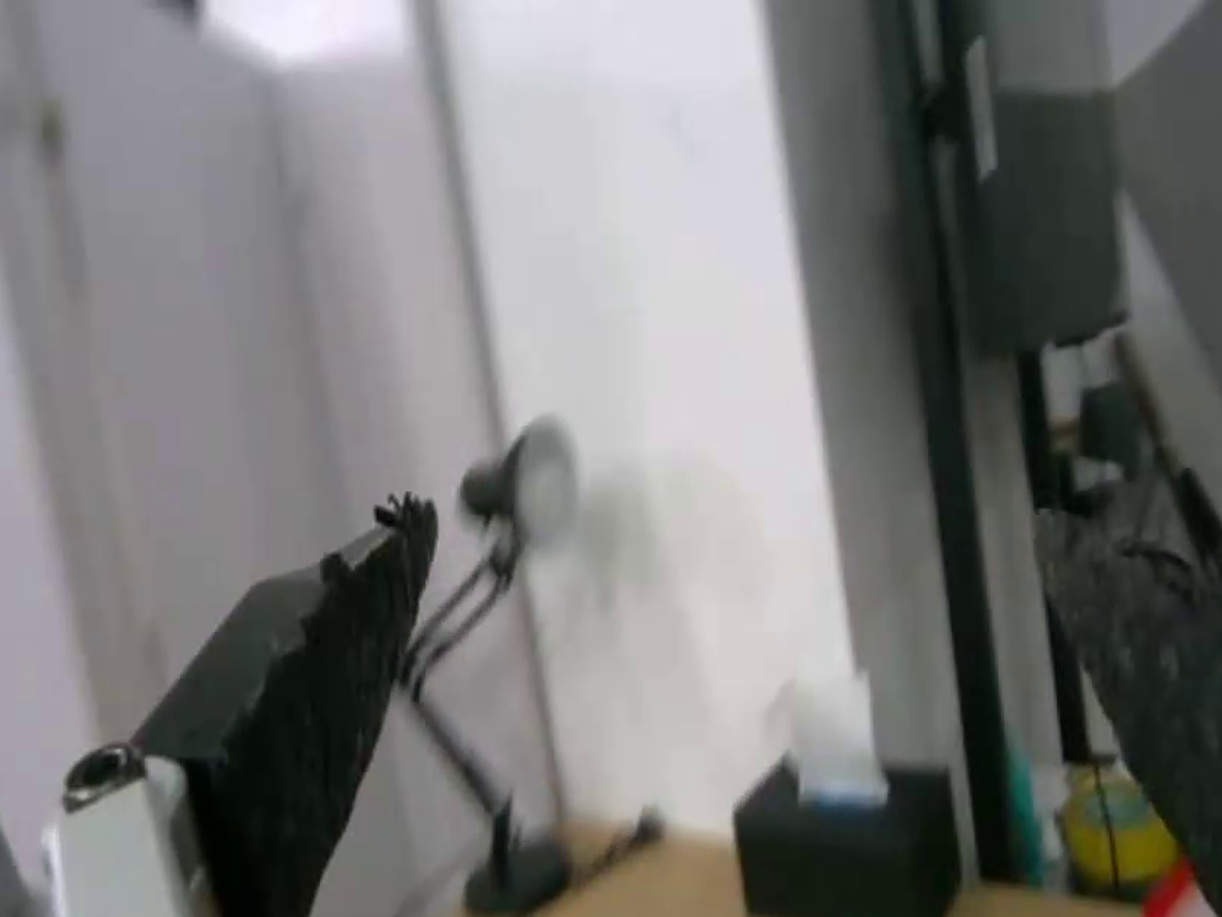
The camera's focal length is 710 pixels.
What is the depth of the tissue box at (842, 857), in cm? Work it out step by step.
Real size: about 22.1 cm
Endpoints: (738, 854), (958, 862)
Size in the image = sqrt((958 - 738)^2 + (862 - 854)^2) = 220 px
Depth = focal length * real size / size in the image = 710 * 22.1 / 220 = 71.3 cm
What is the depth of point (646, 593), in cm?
96.3
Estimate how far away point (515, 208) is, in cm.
100.1
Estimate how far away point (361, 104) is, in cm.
111.6
